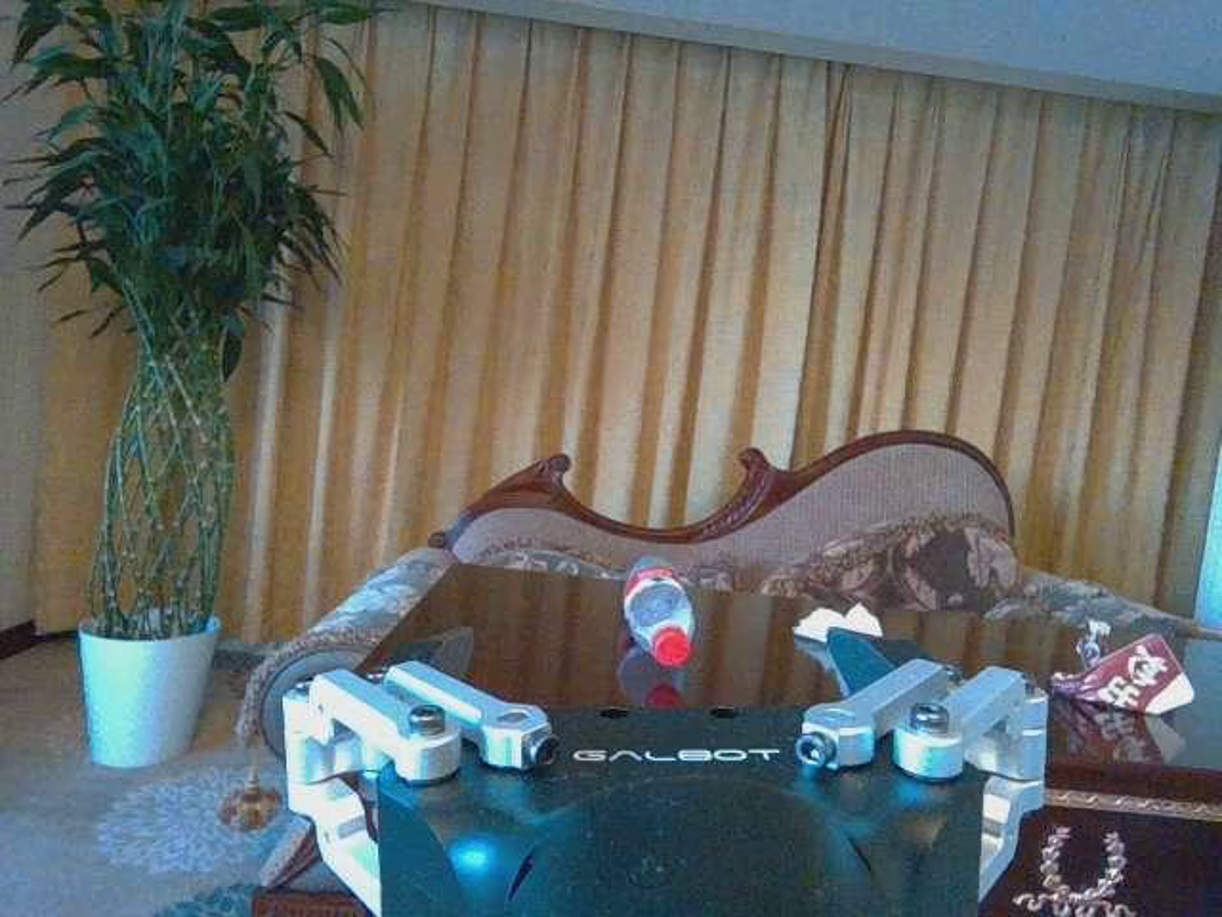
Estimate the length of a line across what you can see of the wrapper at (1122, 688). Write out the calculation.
True span ≈ 6.0 cm
Edges: (1108, 654), (1133, 711)
Span in the image = √((1133 − 1108)² + (711 − 654)²) = 62 px
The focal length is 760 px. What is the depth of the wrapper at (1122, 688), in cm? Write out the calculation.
Depth = focal length × true span ÷ span in the image = 760 × 6.0 ÷ 62 = 73.5 cm
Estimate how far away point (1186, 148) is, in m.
2.775
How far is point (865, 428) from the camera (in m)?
2.740
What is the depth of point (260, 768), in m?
1.288
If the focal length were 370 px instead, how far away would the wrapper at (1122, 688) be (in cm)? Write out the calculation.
Depth = focal length × true span ÷ span in the image = 370 × 6.0 ÷ 62 = 35.8 cm
